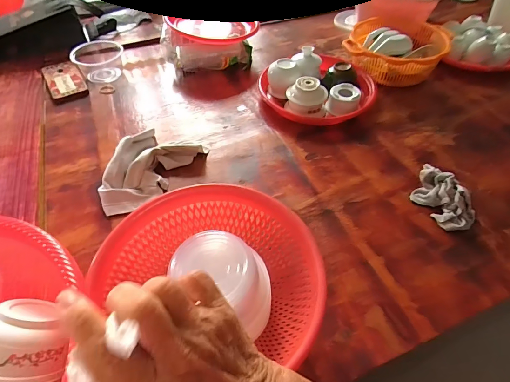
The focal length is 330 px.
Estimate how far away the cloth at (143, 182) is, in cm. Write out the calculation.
Edges: (105, 216), (186, 142)
Actual span ≈ 19.2 cm
Span in the image = √((186 - 105)² + (216 - 142)²) = 110 px
Distance from the camera = focal length · actual span / span in the image = 330 · 19.2 / 110 = 57.6 cm
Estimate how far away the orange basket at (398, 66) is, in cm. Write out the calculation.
Edges: (341, 42), (447, 53)
Actual span ≈ 25.1 cm
Span in the image = √((447 - 341)² + (53 - 42)²) = 107 px
Distance from the camera = focal length · actual span / span in the image = 330 · 25.1 / 107 = 77.4 cm
